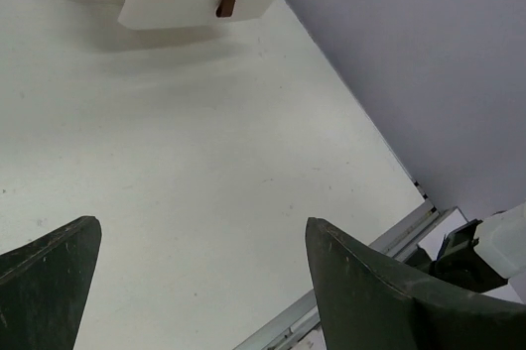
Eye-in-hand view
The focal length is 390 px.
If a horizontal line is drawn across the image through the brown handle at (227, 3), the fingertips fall below it.
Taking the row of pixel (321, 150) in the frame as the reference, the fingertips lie below it.
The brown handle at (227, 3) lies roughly 0.43 m from the fingertips.
